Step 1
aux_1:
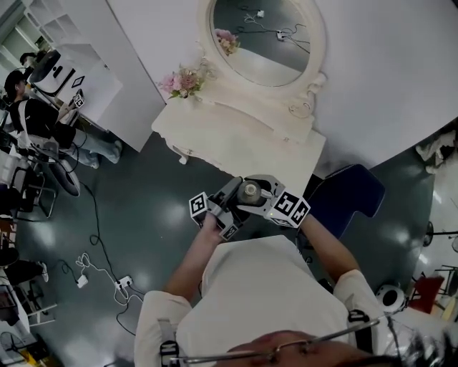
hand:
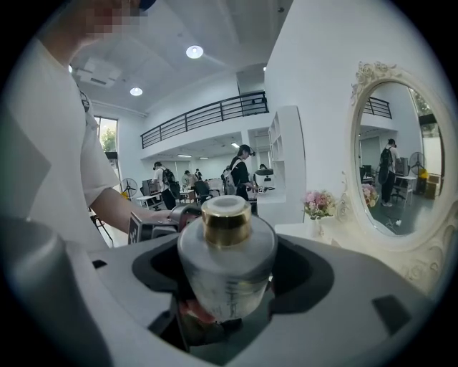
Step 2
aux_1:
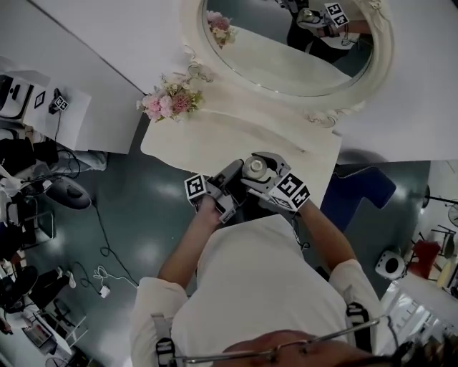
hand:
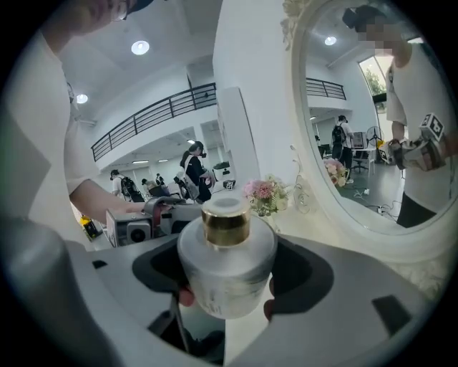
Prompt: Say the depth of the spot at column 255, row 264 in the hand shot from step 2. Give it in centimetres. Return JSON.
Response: {"result_cm": 7}

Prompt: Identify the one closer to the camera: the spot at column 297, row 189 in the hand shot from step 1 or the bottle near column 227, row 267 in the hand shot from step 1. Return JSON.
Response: {"result": "bottle near column 227, row 267 in the hand shot from step 1"}

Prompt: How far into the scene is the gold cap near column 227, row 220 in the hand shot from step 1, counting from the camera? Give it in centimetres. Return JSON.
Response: {"result_cm": 7}

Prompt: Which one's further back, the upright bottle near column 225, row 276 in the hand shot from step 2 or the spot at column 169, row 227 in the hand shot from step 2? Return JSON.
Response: {"result": "spot at column 169, row 227 in the hand shot from step 2"}

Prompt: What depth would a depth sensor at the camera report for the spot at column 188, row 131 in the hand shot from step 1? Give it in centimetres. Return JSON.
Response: {"result_cm": 370}

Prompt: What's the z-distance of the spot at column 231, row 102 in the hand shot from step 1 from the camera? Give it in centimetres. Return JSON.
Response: {"result_cm": 322}

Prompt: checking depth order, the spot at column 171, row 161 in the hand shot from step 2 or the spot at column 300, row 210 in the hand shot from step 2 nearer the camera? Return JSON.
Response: {"result": "spot at column 300, row 210 in the hand shot from step 2"}

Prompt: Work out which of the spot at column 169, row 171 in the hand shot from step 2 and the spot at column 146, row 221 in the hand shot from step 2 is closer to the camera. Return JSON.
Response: {"result": "spot at column 146, row 221 in the hand shot from step 2"}

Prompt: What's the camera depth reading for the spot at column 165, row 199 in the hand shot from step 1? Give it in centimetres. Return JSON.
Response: {"result_cm": 256}

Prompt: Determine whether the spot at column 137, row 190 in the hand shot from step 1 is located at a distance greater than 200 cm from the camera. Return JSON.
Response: {"result": true}

